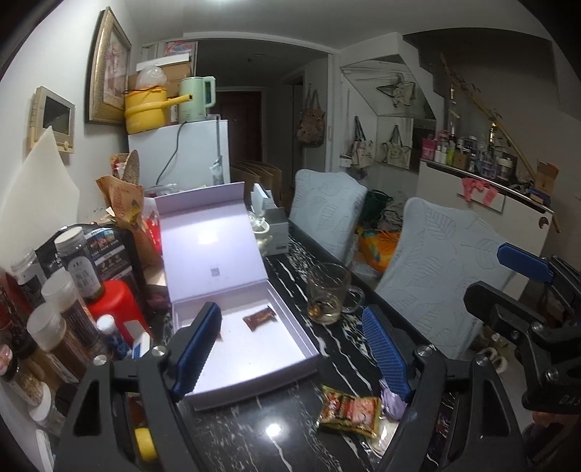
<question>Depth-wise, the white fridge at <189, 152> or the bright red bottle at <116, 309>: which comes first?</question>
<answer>The bright red bottle</answer>
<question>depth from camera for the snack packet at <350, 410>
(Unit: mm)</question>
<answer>~251 millimetres</answer>
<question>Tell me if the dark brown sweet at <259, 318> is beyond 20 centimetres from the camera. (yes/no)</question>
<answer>Yes</answer>
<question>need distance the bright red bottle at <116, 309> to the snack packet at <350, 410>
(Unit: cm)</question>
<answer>~39.4 centimetres</answer>
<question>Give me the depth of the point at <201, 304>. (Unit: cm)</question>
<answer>~44.2 centimetres</answer>
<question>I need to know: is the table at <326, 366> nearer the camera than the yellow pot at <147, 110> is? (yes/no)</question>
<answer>Yes</answer>
